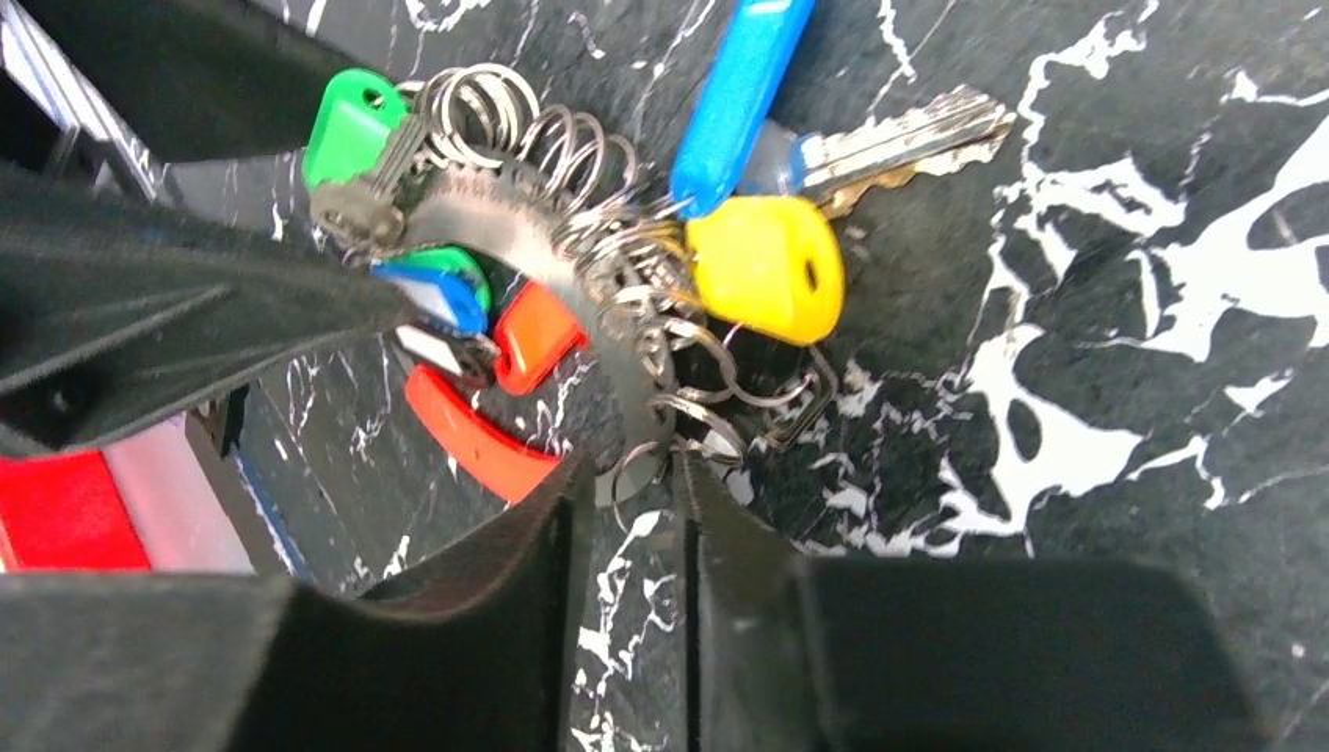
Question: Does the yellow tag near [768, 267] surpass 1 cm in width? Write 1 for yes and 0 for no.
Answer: 1

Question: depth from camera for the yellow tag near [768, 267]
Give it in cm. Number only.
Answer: 10.5

